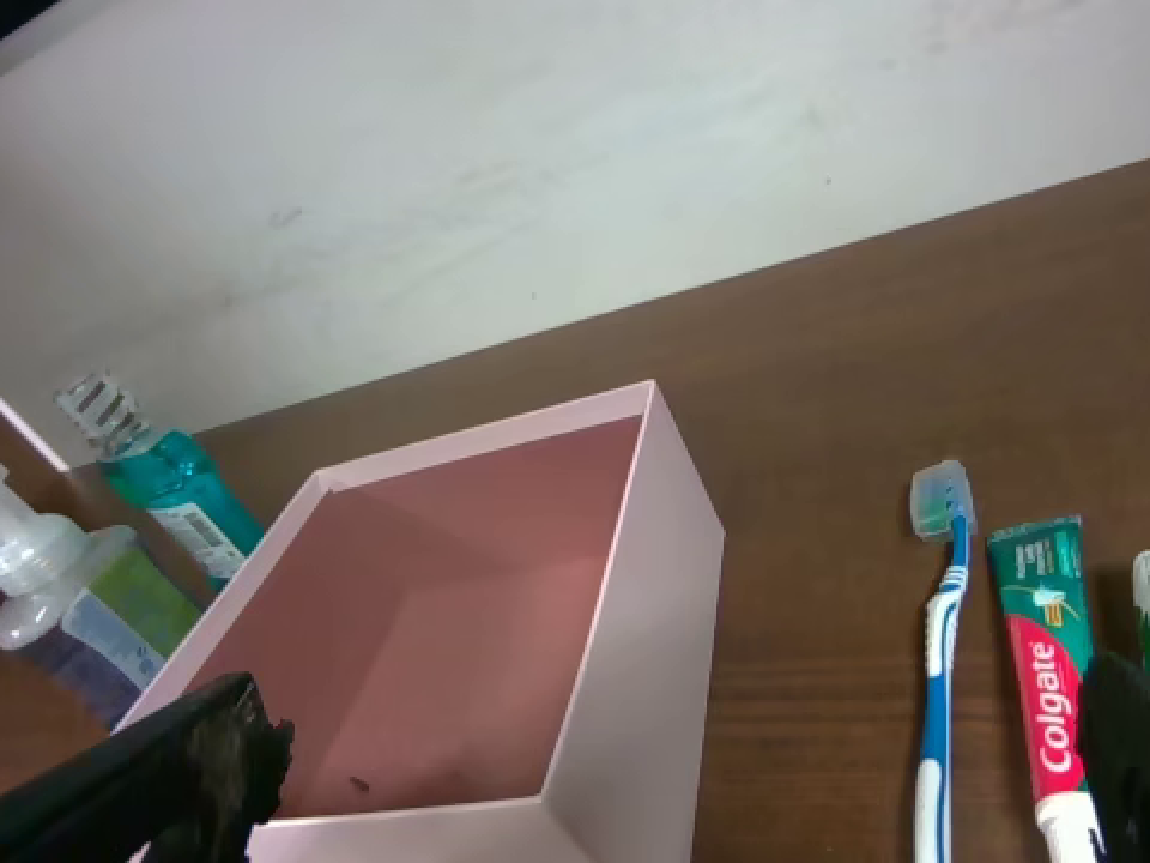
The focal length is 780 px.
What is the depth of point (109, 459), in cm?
41.7
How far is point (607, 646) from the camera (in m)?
0.238
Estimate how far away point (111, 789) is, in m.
0.066
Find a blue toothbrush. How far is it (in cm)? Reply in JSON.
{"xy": [942, 514], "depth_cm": 31.9}
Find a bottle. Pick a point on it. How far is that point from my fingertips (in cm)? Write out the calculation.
Where the fingertips would meet: at (638, 714), depth: about 9.5 cm
Bottle: at (154, 463), depth: about 41.7 cm
Ahead = object depth - fingertip depth = 41.7 - 9.5 = 32.2 cm
Right of the fingertips: about -26.2 cm
Down from the fingertips: about -1.6 cm
Total distance = sqrt(ahead^2 + right^2 + down^2) = sqrt(32.2^2 + (-26.2)^2 + (-1.6)^2) = 41.5 cm
